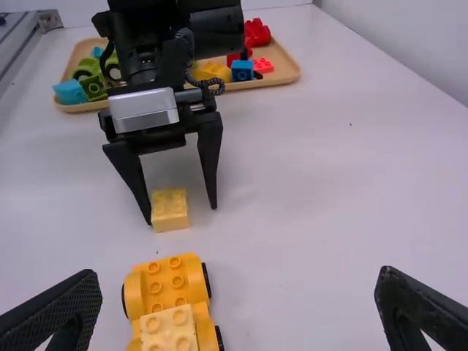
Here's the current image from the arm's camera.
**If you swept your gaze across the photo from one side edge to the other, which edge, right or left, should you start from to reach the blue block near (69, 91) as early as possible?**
left

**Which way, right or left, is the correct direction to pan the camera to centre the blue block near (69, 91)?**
left

